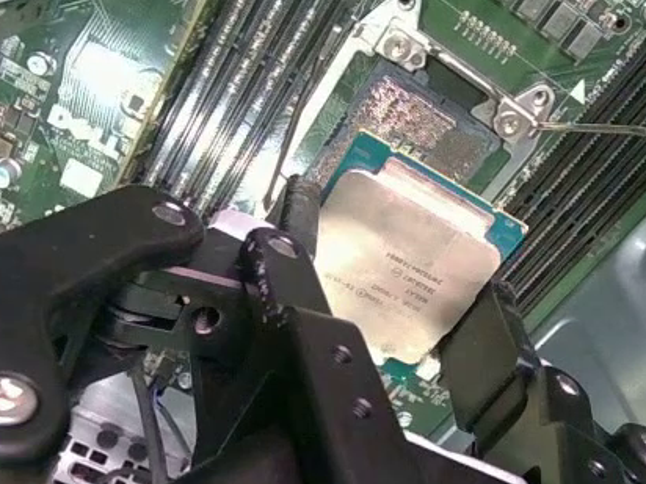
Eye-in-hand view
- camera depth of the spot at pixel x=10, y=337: 7 centimetres
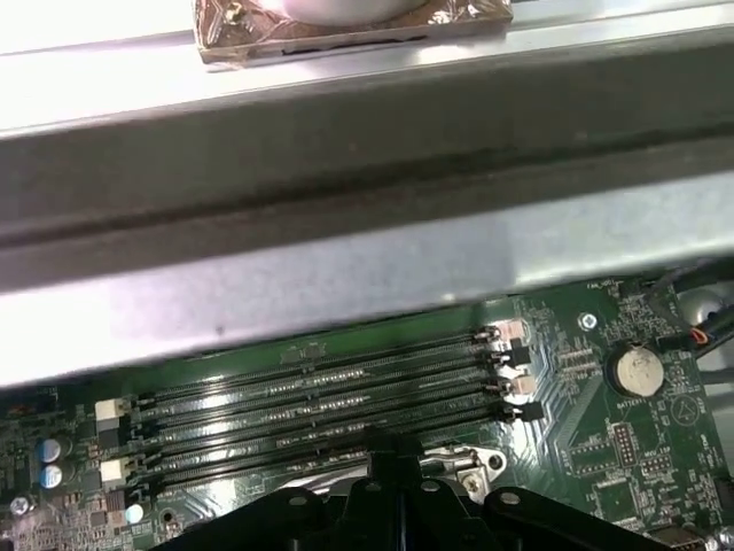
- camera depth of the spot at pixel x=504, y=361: 18 centimetres
